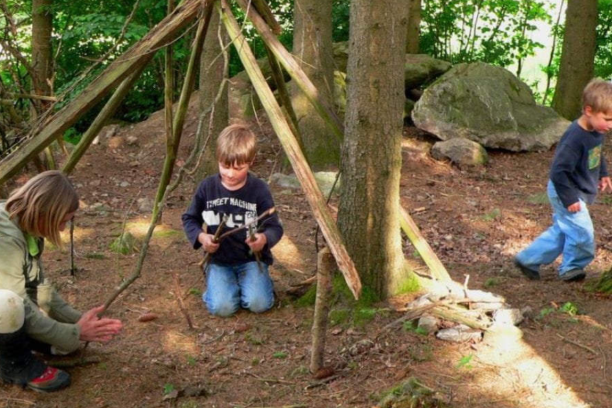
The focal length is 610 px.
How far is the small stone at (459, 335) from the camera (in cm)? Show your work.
Edges: (437, 331), (482, 338)
Physical size ≈ 23.8 cm
Apparent size = √((482 − 437)² + (338 − 331)²) = 46 px
Depth = focal length × physical size ÷ apparent size = 610 × 23.8 ÷ 46 = 315.6 cm
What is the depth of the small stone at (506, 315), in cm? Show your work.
Edges: (492, 317), (524, 317)
Physical size ≈ 17.3 cm
Apparent size = 524 − 492 = 32 px
Depth = focal length × physical size ÷ apparent size = 610 × 17.3 ÷ 32 = 329.8 cm
